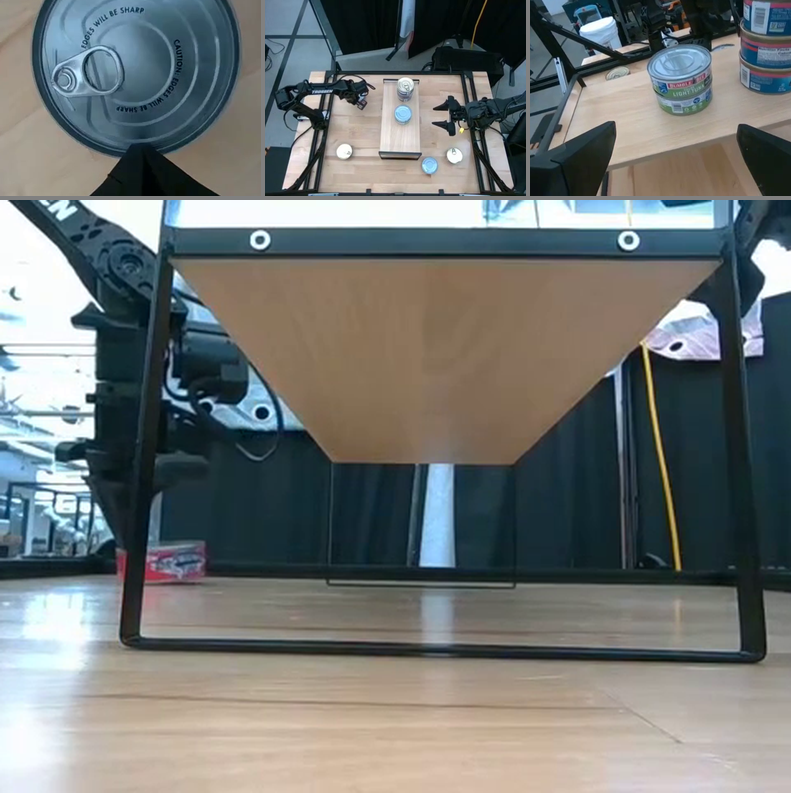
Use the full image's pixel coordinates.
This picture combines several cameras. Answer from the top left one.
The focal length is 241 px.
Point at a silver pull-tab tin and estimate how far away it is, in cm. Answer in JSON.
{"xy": [133, 64], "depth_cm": 11.7}
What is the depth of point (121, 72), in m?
0.119
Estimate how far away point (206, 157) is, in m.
0.139
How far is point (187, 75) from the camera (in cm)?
11.6
